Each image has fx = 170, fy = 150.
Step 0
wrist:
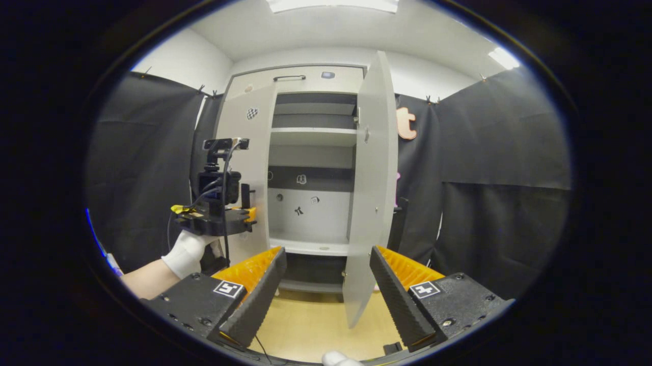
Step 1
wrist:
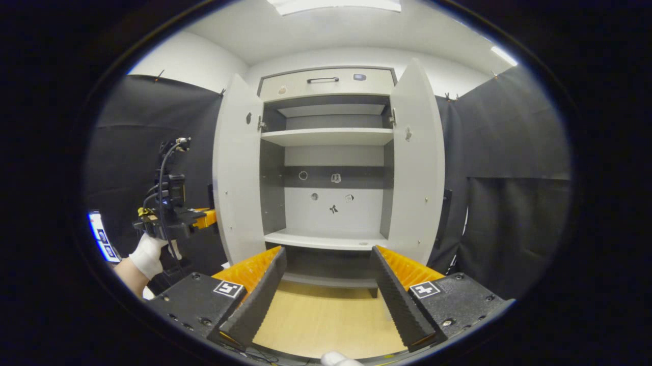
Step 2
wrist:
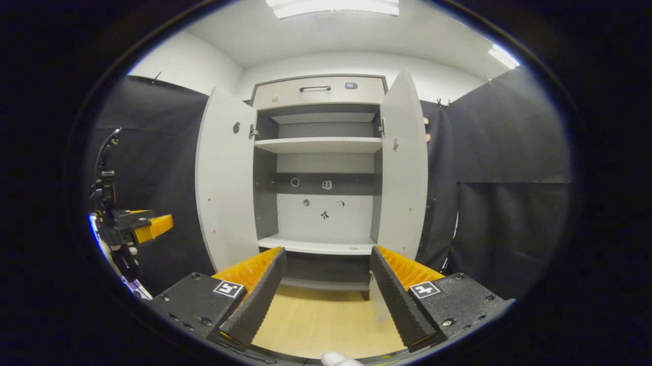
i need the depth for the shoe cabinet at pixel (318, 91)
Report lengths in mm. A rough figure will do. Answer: about 502mm
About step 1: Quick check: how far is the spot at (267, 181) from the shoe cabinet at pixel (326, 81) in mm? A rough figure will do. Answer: about 505mm
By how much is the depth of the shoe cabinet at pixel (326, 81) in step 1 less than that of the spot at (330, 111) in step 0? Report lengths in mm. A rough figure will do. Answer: 184mm
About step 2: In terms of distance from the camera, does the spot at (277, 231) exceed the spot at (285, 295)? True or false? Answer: true
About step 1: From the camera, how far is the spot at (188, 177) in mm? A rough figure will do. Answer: about 918mm
